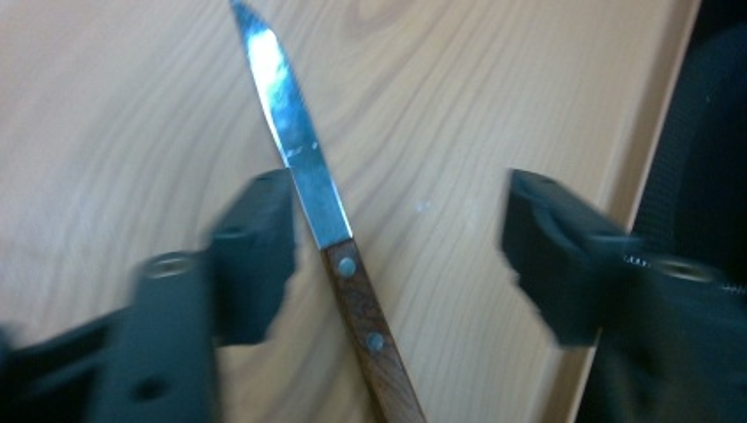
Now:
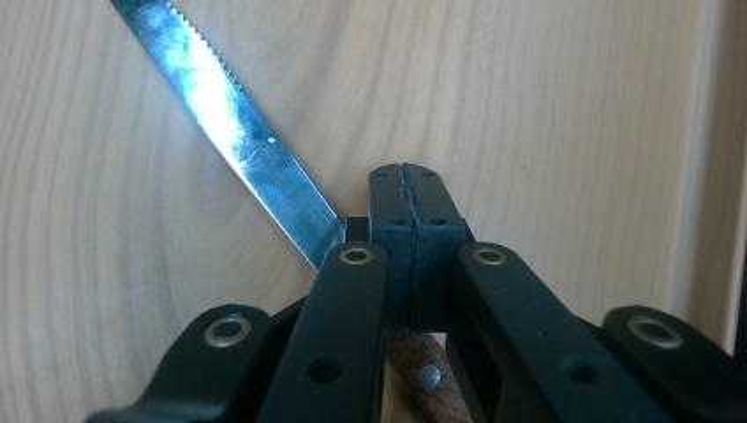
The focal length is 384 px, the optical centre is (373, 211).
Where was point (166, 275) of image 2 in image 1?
[198, 213]
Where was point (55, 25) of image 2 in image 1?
[193, 25]
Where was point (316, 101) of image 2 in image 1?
[347, 133]
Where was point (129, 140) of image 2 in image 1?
[210, 112]
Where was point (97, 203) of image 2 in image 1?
[170, 145]
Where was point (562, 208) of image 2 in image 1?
[490, 263]
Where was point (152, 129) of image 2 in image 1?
[229, 111]
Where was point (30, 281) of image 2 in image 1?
[97, 182]
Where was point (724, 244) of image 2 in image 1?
hidden
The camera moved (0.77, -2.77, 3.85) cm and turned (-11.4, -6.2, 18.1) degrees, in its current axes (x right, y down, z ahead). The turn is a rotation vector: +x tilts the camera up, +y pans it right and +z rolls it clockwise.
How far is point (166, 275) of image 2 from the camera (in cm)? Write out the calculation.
In image 1: (198, 213)
Lens distortion: small
Corrected for the turn = (198, 213) rotated by (11.4, 6.2, -18.1) degrees = (242, 185)
Disparity in y = 185 - 275 = -90 px
Pixels from centre = 185 - 211 = -26 px
Depth = (focal length × move down - pixels from centre × move ahead) / disparity = (384 × (-2.77) - (-26) × 3.85) / (-90) = (-1063.68 - (-100.1)) / (-90) = -963.58 / (-90) = 10.7 cm
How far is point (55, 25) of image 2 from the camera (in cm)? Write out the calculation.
In image 1: (193, 25)
Lens distortion: small
Corrected for the turn = (193, 25) rotated by (11.4, 6.2, -18.1) degrees = (162, 0)
Disparity in x = 162 - 55 = 107 px
Pixels from centre = 162 - 373 = -211 px
Depth = (focal length × move right - pixels from centre × move ahead) / disparity = (384 × 0.77 - (-211) × 3.85) / 107 = (295.68 - (-812.35)) / 107 = 1108.03 / 107 = 10.4 cm
